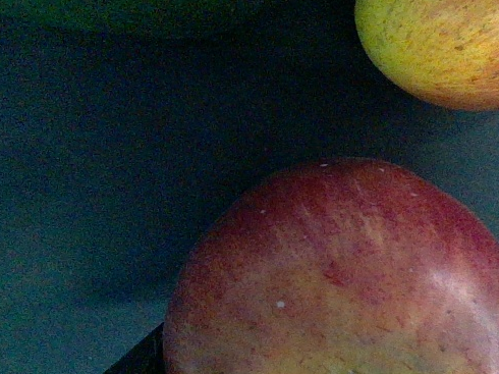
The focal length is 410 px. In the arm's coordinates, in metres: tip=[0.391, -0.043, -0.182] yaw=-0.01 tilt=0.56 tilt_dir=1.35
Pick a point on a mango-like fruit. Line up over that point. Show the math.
Mango-like fruit: pixel (498, 45)
Going straight down, the gripper lands at: (336, 333)
Error right in the image ≈ 0.025 m
Error up in the image ≈ 0.061 m
Image right, in the arm's axes = (cos(yaw), sin(yaw)) = (cos(-0.01), sin(-0.01)) = (1.000, -0.010)
Image up, in the arm's axes = (-sin(yaw), cos(yaw)) = (0.010, 1.000)
Move = error right · image right + error up · image up = 0.025 · (1.000, -0.010) + 0.061 · (0.010, 1.000) = (0.026, 0.061) m
New position = tip + move = (0.391, -0.043) + (0.026, 0.061) = (0.417, 0.018) m
Length of the move = √(0.026² + 0.061²) = 0.066 m
Lined up already (within 0.02 m)? 0.066 ≥ 0.02, so no
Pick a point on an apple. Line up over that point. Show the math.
Apple: pixel (350, 300)
Going straight down, the gripper lands at: (336, 333)
Error right in the image ≈ -0.007 m (as if seen from straight overhead; perspective puts the point's pixel right of the landing spot)
Error up in the image ≈ 0.013 m
Image right, in the arm's axes = (cos(yaw), sin(yaw)) = (cos(-0.01), sin(-0.01)) = (1.000, -0.010)
Image up, in the arm's axes = (-sin(yaw), cos(yaw)) = (0.010, 1.000)
Move = error right · image right + error up · image up = -0.007 · (1.000, -0.010) + 0.013 · (0.010, 1.000) = (-0.007, 0.013) m
New position = tip + move = (0.391, -0.043) + (-0.007, 0.013) = (0.384, -0.030) m
Length of the move = √((-0.007)² + 0.013²) = 0.015 m
Lined up already (within 0.02 m)? 0.015 < 0.02, so yes
